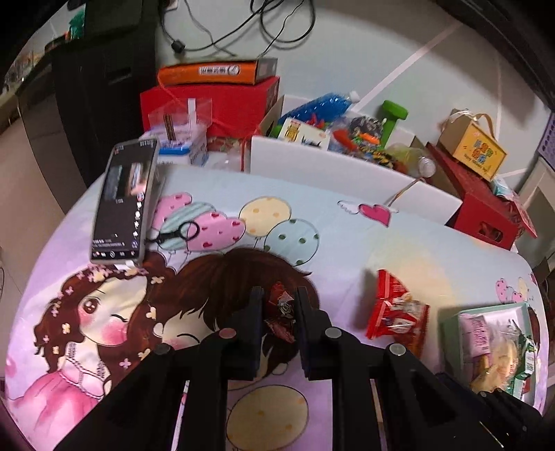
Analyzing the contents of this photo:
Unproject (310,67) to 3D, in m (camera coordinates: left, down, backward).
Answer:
(-0.089, -0.445, -0.418)

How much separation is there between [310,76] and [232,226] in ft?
1.59

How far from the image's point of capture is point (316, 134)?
1.281 ft

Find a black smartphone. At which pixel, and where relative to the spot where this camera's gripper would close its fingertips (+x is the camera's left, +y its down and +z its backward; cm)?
[123, 205], offset (17.1, -7.3, -6.2)

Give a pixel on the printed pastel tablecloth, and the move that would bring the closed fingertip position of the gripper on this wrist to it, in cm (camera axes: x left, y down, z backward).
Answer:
(347, 243), offset (-8.2, -3.0, -10.7)

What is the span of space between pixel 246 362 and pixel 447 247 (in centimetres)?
34.7

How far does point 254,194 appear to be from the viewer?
10.53 inches

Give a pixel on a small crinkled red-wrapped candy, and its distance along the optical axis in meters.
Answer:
[282,312], 0.116 meters

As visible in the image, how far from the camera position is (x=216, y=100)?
0.35 metres

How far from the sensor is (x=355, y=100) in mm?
402

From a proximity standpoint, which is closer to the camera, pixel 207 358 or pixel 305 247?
pixel 207 358

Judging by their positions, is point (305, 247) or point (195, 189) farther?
point (195, 189)

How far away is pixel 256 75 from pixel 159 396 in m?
0.45

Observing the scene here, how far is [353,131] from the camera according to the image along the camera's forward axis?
1.515 feet

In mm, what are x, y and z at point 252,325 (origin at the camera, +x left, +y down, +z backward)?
(10, 37, -86)

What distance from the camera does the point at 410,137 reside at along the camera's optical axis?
0.48 metres

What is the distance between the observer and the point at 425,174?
0.35 metres

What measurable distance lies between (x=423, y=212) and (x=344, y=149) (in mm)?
211

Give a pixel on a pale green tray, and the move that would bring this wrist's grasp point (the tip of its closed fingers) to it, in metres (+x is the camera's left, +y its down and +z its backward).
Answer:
[451, 322], offset (-0.198, 0.060, -0.036)

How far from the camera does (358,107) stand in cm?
47.6
